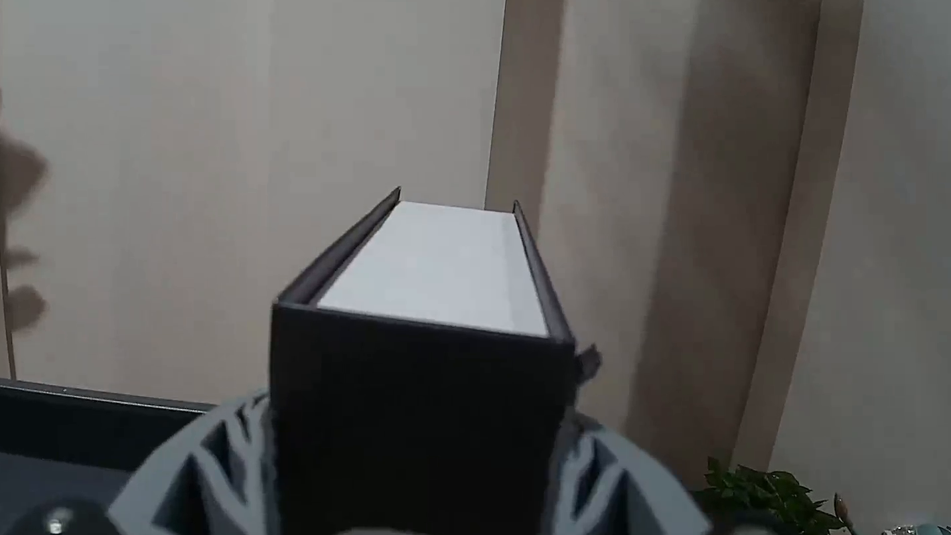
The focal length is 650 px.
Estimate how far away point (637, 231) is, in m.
1.62
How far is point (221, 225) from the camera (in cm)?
165.4
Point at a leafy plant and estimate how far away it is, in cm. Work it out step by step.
Pixel: (732, 488)
Opposite edges: (706, 477), (841, 526)
Size in the image = sqrt((841 - 706)^2 + (526 - 477)^2) = 144 px
Real size: about 31.9 cm
Depth = focal length * real size / size in the image = 650 * 31.9 / 144 = 144.0 cm
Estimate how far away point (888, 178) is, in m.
1.36
